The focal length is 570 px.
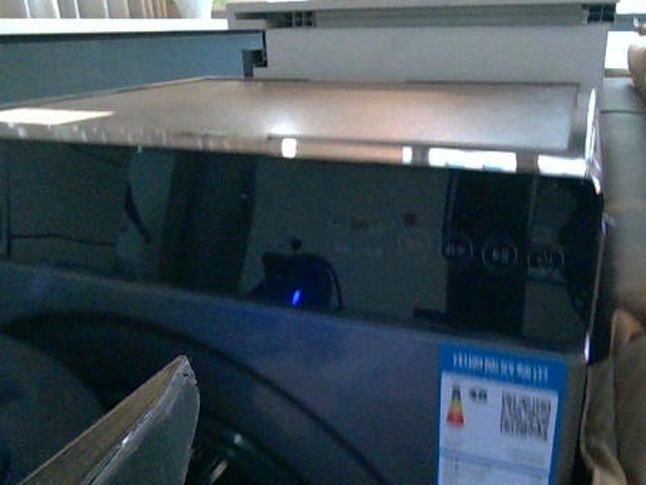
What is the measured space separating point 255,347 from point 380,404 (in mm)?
80

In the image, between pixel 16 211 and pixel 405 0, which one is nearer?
pixel 16 211

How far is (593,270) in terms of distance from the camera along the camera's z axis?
251 millimetres

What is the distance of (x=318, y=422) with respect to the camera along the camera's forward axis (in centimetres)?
33.6

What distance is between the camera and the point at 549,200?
0.25 meters

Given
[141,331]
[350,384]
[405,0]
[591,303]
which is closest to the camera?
[591,303]

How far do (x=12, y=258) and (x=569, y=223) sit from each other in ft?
1.23

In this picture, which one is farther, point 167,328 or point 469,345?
point 167,328

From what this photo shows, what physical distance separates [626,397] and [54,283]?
0.39m

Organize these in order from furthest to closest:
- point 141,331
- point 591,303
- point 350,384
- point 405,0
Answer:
1. point 405,0
2. point 141,331
3. point 350,384
4. point 591,303

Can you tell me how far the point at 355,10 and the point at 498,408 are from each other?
0.69 meters

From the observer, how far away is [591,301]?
0.26 m

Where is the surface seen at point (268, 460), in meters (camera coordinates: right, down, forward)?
(-0.034, 0.138, 0.364)

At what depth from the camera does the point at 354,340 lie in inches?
12.10

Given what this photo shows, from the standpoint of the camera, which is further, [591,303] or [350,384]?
[350,384]

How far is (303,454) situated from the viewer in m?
0.35

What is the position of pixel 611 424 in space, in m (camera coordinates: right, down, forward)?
(0.181, 0.115, 0.342)

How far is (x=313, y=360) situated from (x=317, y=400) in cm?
2.6

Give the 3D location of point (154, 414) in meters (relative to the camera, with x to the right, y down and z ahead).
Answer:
(-0.025, 0.025, 0.086)

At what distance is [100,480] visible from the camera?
7.4cm

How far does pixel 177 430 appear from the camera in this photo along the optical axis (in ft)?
0.30

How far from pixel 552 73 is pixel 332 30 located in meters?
0.33

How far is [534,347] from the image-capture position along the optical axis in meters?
0.27
